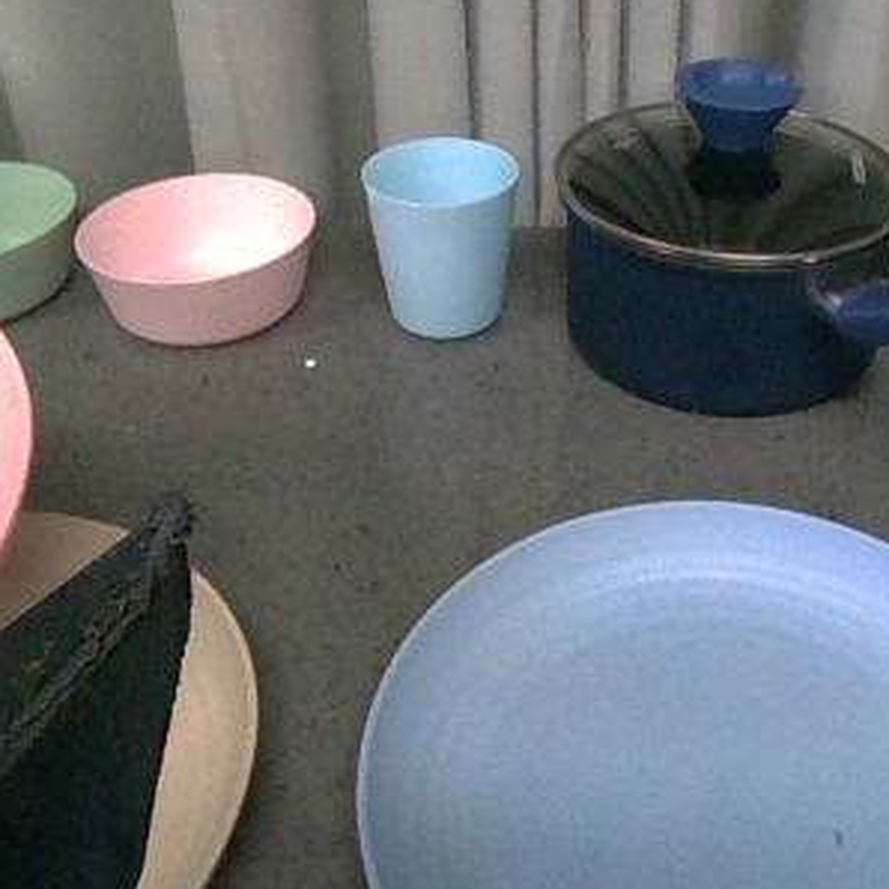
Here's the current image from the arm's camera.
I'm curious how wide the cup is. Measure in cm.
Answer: 6.6
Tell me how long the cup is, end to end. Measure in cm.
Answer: 10.8
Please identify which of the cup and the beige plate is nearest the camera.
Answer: beige plate
